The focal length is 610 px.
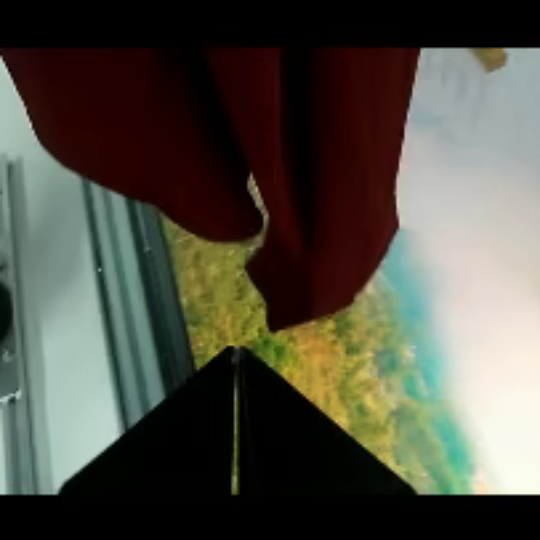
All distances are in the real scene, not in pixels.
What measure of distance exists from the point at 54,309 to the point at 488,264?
1.338 ft

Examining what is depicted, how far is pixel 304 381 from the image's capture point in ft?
1.65

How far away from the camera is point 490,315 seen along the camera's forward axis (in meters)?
0.50

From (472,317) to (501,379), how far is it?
56mm

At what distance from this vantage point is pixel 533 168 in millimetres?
570

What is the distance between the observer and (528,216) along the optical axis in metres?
0.55

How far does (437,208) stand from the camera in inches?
22.37

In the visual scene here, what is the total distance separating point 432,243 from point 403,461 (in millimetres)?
197

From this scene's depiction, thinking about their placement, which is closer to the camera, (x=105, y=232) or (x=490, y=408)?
(x=490, y=408)

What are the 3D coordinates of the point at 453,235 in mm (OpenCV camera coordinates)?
(161, -30, 551)

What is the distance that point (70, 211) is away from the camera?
0.67 metres

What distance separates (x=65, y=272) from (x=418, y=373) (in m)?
0.37

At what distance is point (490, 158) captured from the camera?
586mm

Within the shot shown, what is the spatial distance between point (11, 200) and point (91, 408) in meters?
0.29

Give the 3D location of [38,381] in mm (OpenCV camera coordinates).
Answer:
(-216, 104, 554)

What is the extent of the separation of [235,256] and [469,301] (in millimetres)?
214

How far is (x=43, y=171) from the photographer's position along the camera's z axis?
2.324 ft

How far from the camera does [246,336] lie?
21.12 inches

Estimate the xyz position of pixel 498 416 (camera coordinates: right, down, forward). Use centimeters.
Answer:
(16.8, 10.8, 45.7)
